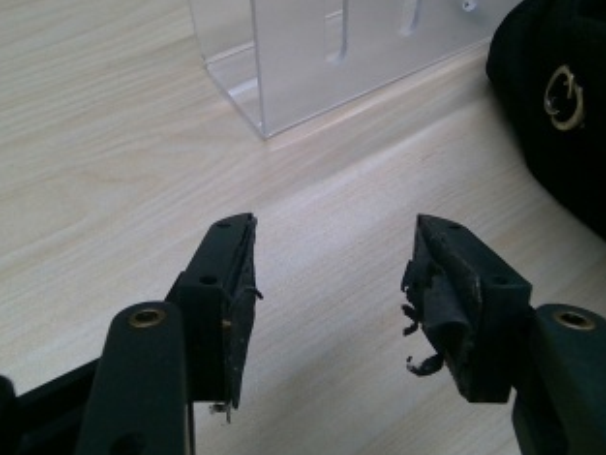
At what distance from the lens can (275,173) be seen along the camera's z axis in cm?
18.1

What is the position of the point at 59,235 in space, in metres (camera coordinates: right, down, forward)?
(-0.096, 0.003, 0.163)

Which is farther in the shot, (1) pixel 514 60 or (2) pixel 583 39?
(1) pixel 514 60

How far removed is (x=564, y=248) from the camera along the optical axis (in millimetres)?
162

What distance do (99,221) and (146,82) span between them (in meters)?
0.085

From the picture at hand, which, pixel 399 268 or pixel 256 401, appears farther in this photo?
pixel 399 268

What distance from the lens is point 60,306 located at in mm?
147

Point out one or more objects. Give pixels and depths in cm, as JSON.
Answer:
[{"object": "rack", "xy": [326, 55], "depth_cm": 17.0}]

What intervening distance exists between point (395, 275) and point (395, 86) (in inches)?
4.15

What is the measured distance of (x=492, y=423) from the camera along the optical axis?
0.422 ft

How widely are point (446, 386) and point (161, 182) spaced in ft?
0.440

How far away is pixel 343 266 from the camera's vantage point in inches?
6.19

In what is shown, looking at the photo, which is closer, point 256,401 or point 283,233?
point 256,401

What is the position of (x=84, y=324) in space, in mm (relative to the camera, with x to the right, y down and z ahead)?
(-76, 34, 144)

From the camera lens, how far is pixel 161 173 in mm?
180

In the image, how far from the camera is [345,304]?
0.149 meters

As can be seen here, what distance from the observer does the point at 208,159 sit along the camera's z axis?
18.5 centimetres
